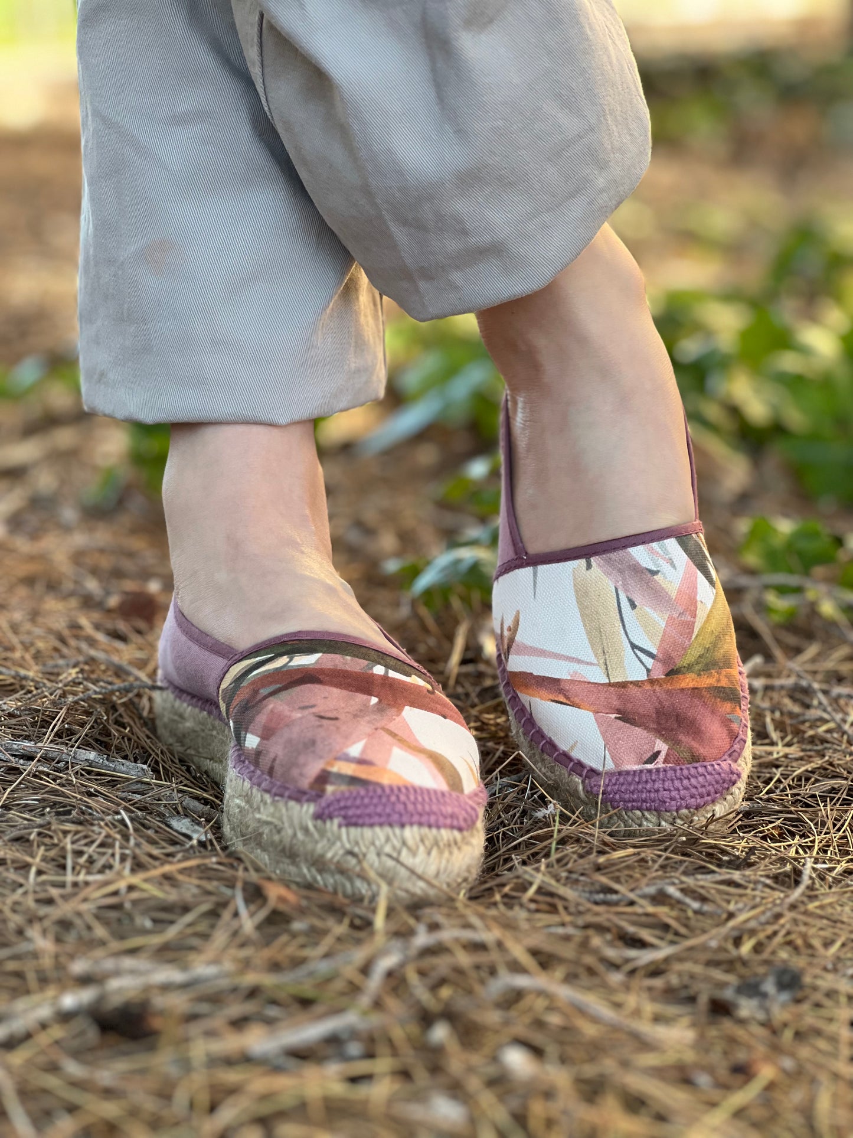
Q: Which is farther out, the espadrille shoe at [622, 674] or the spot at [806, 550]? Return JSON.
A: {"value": "spot at [806, 550]"}
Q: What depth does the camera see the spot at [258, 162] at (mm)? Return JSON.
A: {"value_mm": 627}
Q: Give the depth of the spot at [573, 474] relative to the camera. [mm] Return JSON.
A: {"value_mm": 653}
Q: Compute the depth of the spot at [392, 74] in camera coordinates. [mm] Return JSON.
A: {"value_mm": 572}
